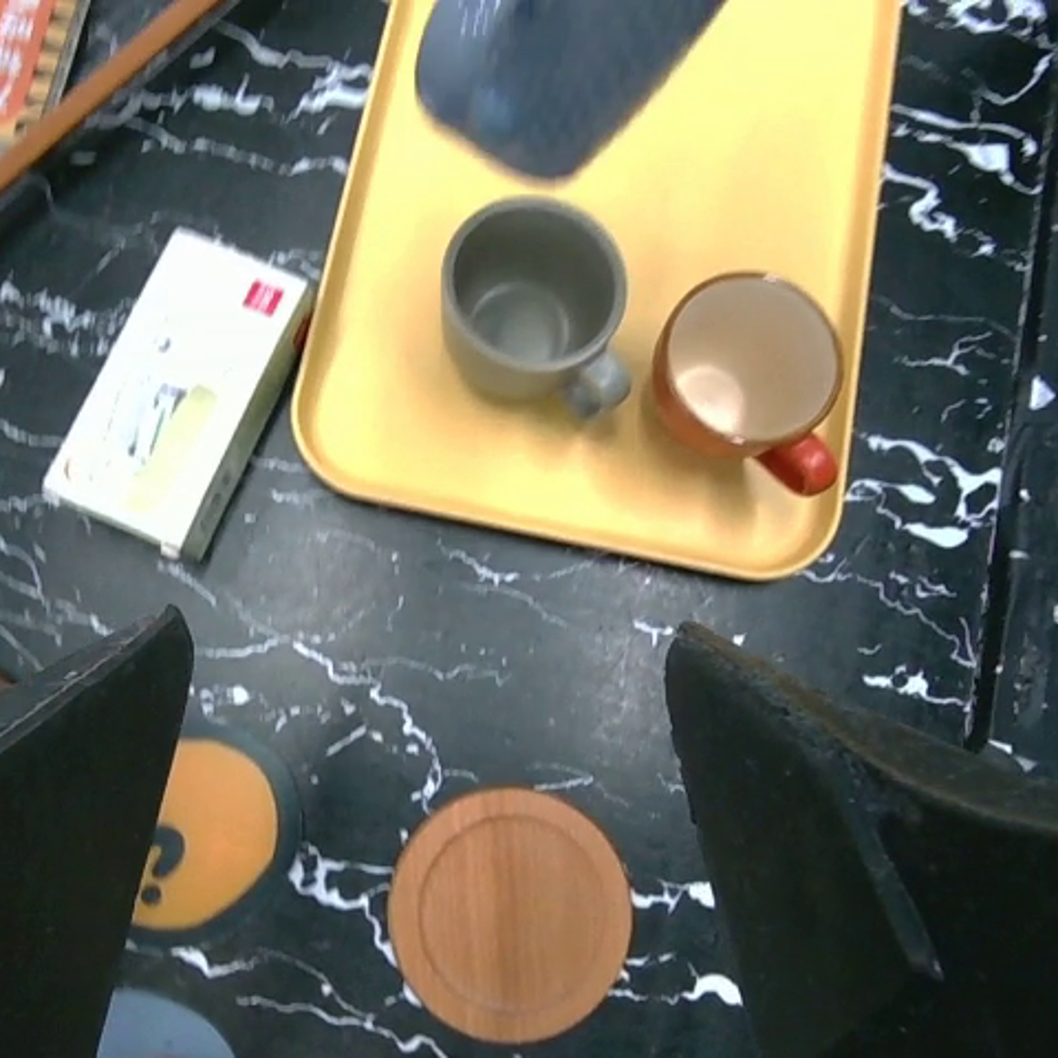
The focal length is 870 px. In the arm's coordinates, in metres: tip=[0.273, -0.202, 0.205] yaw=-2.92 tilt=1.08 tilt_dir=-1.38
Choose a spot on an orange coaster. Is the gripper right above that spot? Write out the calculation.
Orange coaster: at (510, 893)
Going straight down, the gripper lands at: (398, 683)
Error right in the picture ≈ 0.041 m
Error up in the picture ≈ -0.076 m
Picture right, in the arm's axes = (cos(yaw), sin(yaw)) = (cos(-2.92), sin(-2.92)) = (-0.976, -0.220)
Picture up, in the arm's axes = (-sin(yaw), cos(yaw)) = (0.220, -0.976)
Move = error right × picture right + error up × picture up = 0.041 × (-0.976, -0.220) + (-0.076) × (0.220, -0.976) = (-0.057, 0.065) m
New position = tip + move = (0.273, -0.202) + (-0.057, 0.065) = (0.216, -0.137) m
Length of the move = √((-0.057)² + 0.065²) = 0.086 m
Lined up (within 0.02 m)? 0.086 ≥ 0.02, so no
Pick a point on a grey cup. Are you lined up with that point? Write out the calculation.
Grey cup: at (530, 274)
Going straight down, the gripper lands at: (398, 683)
Error right in the picture ≈ 0.048 m
Error up in the picture ≈ 0.160 m
Picture right, in the arm's axes = (cos(yaw), sin(yaw)) = (cos(-2.92), sin(-2.92)) = (-0.976, -0.220)
Picture up, in the arm's axes = (-sin(yaw), cos(yaw)) = (0.220, -0.976)
Move = error right × picture right + error up × picture up = 0.048 × (-0.976, -0.220) + 0.160 × (0.220, -0.976) = (-0.012, -0.167) m
New position = tip + move = (0.273, -0.202) + (-0.012, -0.167) = (0.261, -0.369) m
Length of the move = √((-0.012)² + (-0.167)²) = 0.167 m
Lined up (within 0.02 m)? 0.167 ≥ 0.02, so no
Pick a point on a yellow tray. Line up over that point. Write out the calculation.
Yellow tray: at (746, 166)
Going straight down, the gripper lands at: (398, 683)
Error right in the picture ≈ 0.148 m
Error up in the picture ≈ 0.223 m
Picture right, in the arm's axes = (cos(yaw), sin(yaw)) = (cos(-2.92), sin(-2.92)) = (-0.976, -0.220)
Picture up, in the arm's axes = (-sin(yaw), cos(yaw)) = (0.220, -0.976)
Move = error right × picture right + error up × picture up = 0.148 × (-0.976, -0.220) + 0.223 × (0.220, -0.976) = (-0.095, -0.250) m
New position = tip + move = (0.273, -0.202) + (-0.095, -0.250) = (0.178, -0.452) m
Length of the move = √((-0.095)² + (-0.250)²) = 0.267 m
Lined up to begin with (within 0.02 m)? 0.267 ≥ 0.02, so no
